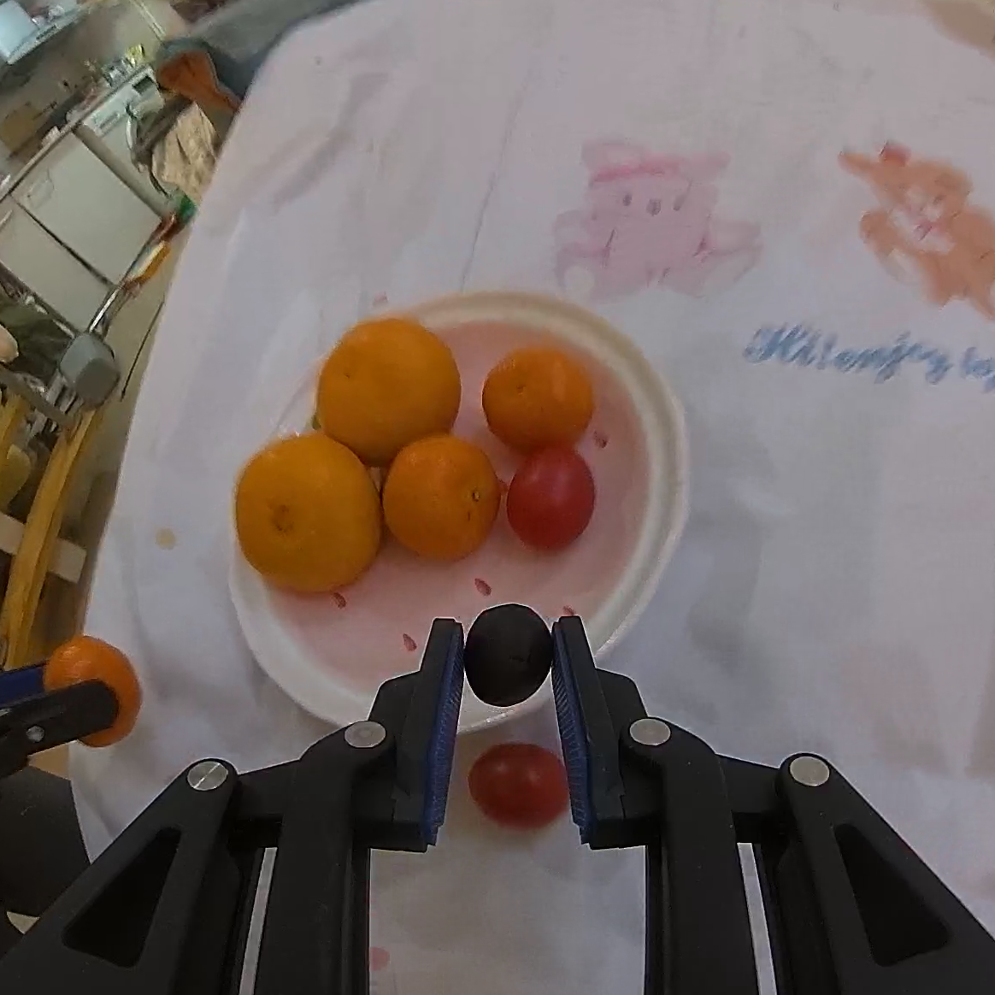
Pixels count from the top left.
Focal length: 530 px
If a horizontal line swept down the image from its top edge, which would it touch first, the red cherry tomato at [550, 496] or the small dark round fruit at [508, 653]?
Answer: The red cherry tomato
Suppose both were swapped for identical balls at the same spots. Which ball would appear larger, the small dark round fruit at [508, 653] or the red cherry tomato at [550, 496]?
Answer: The small dark round fruit
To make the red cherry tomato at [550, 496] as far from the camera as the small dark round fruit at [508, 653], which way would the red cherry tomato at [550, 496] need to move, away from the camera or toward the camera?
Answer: Toward the camera
